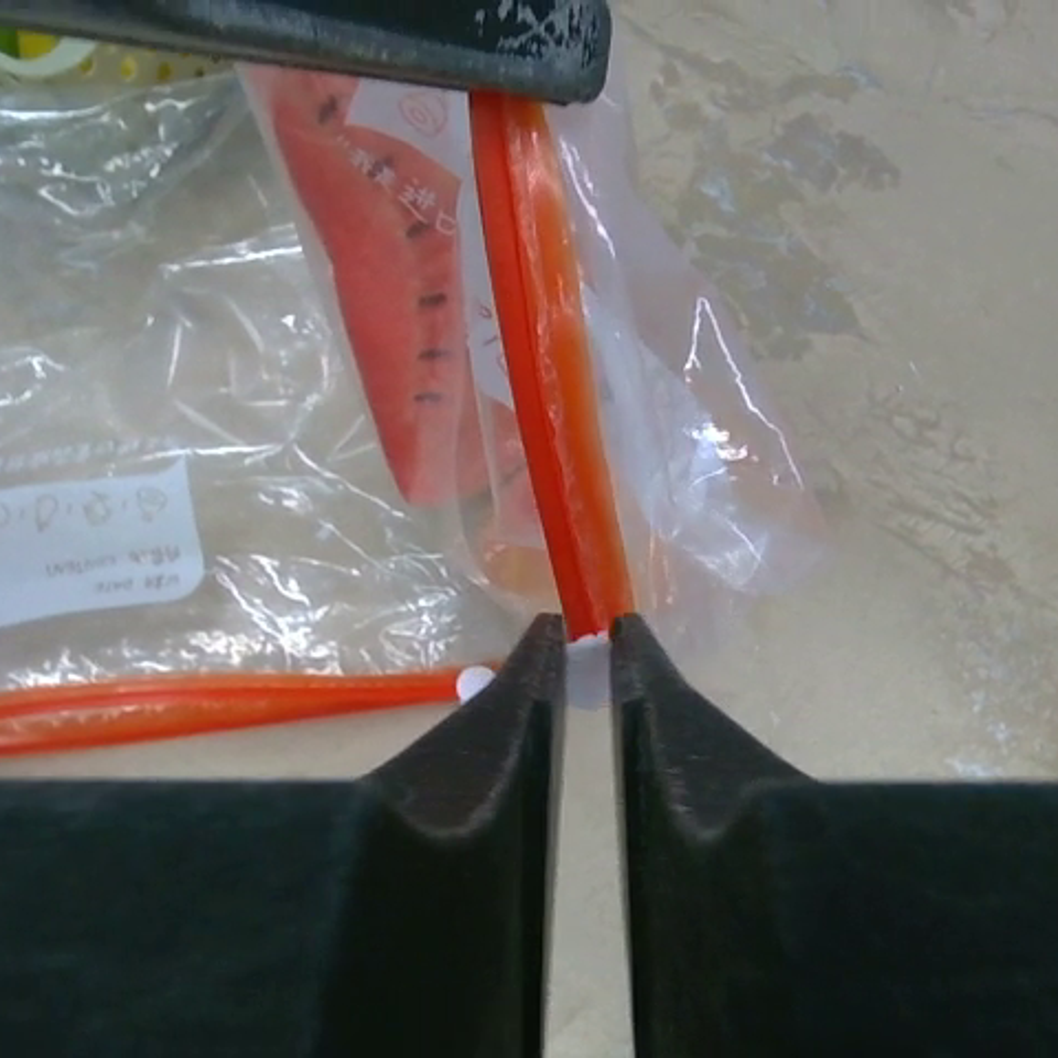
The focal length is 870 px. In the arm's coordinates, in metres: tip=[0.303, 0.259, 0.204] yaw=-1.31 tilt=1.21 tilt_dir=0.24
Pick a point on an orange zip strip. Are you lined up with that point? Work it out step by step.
Orange zip strip: pixel (514, 148)
Going straight down, the gripper lands at: (587, 632)
Offset right in the image ≈ -0.013 m
Offset up in the image ≈ 0.057 m
Image right, in the arm's axes = (cos(yaw), sin(yaw)) = (cos(-1.31), sin(-1.31)) = (0.258, -0.966)
Image up, in the arm's axes = (-sin(yaw), cos(yaw)) = (0.966, 0.258)
Move = offset right · image right + offset up · image up = -0.013 · (0.258, -0.966) + 0.057 · (0.966, 0.258) = (0.052, 0.027) m
Target = tip + move = (0.303, 0.259) + (0.052, 0.027) = (0.355, 0.286) m
Length of the move = √(0.052² + 0.027²) = 0.059 m
Lined up (within 0.02 m)? 0.059 ≥ 0.02, so no
